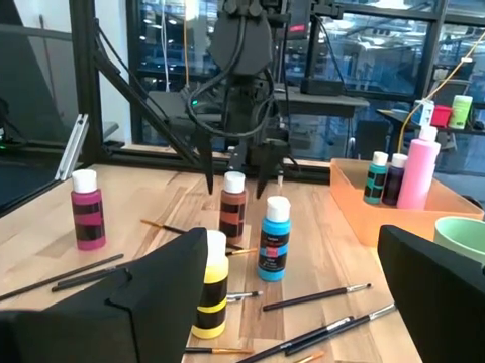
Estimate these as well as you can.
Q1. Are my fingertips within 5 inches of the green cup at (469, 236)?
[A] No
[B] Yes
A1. [A]

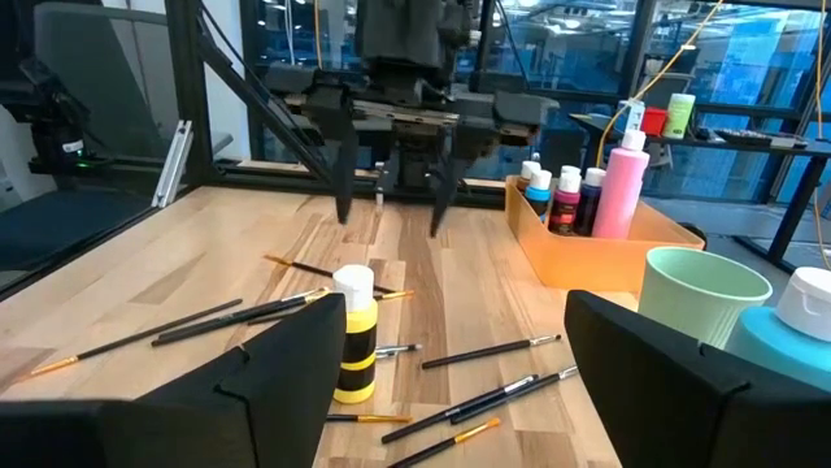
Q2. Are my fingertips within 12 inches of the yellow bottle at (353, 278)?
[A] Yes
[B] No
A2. [A]

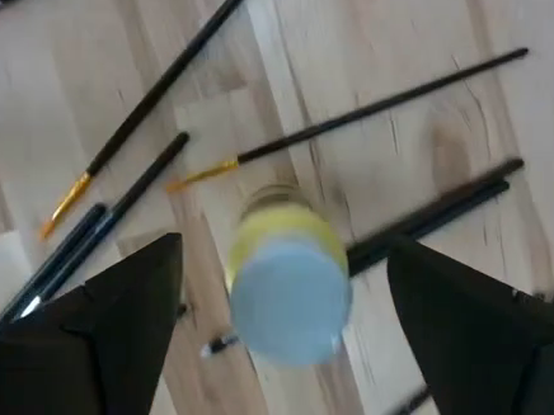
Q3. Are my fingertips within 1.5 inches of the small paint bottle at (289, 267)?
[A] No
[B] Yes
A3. [B]

